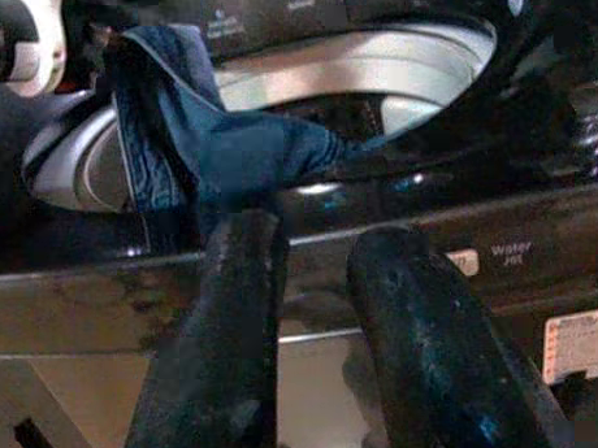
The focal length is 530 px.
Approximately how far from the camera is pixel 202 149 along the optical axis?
0.353 meters

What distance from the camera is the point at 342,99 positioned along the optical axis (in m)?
0.643

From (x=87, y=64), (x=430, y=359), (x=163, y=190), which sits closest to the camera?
(x=430, y=359)

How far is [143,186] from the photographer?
0.359 metres

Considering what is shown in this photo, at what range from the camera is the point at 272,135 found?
34.5cm

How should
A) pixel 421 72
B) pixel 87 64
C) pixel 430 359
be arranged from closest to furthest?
pixel 430 359 → pixel 87 64 → pixel 421 72

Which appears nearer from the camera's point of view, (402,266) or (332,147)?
(402,266)

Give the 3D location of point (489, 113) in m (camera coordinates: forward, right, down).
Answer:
(0.266, 0.096, -0.056)

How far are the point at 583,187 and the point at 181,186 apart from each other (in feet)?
0.846

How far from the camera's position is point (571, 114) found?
0.229 metres

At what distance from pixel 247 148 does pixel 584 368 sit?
225mm

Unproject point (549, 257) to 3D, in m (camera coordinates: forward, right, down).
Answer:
(0.213, 0.100, 0.013)

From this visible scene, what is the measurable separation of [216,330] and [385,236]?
3.9 cm

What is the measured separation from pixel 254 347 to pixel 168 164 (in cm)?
31.8

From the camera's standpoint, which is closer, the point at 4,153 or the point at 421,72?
the point at 4,153

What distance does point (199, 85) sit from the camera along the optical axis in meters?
0.342

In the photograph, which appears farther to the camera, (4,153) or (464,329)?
(4,153)

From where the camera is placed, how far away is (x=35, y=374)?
293 millimetres

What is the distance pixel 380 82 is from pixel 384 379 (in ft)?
1.866

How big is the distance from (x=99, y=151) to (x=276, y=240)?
0.467 meters

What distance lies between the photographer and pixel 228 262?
0.261ft

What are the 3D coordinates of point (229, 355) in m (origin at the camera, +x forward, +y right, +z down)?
(0.062, -0.008, 0.015)

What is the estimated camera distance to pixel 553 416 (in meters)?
0.060
